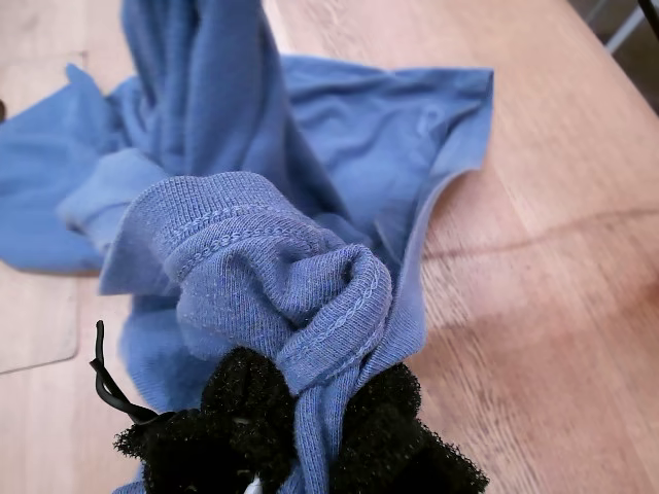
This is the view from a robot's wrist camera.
* **front-most of the spot at pixel (623, 288), the spot at pixel (607, 136):** the spot at pixel (623, 288)
* **the spot at pixel (9, 300) camera distance:** 27.1 cm
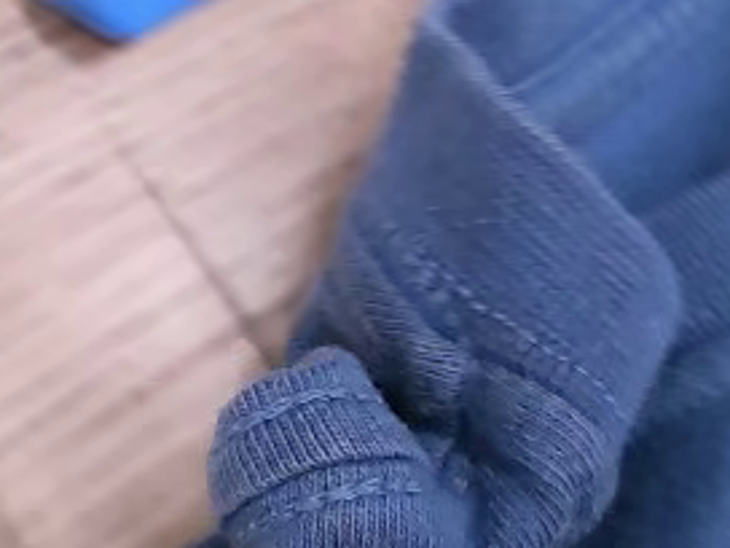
* **the spot at pixel (22, 202) camera distance:** 9.8 cm
